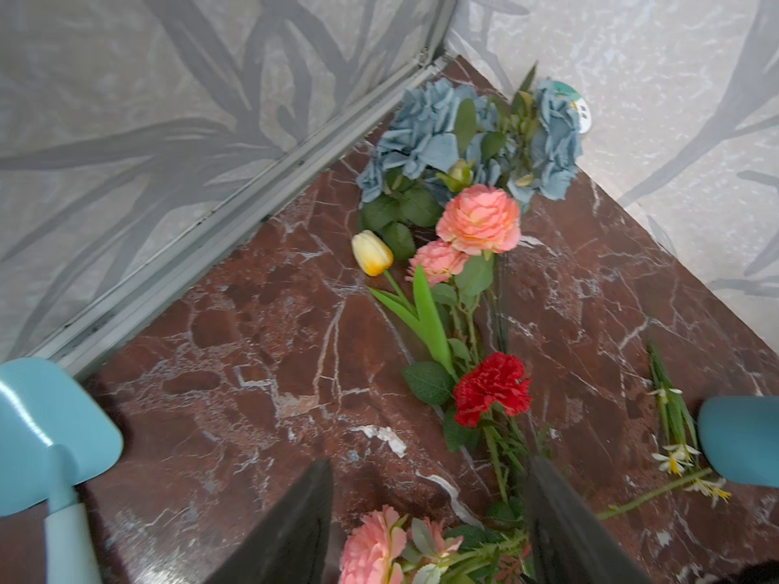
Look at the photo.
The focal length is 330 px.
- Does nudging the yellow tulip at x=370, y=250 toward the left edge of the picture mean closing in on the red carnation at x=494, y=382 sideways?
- No
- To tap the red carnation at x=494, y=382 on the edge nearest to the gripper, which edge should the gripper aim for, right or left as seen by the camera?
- Left
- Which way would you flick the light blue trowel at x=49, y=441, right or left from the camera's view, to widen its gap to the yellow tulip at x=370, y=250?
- Left
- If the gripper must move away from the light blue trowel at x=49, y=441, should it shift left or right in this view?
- Right
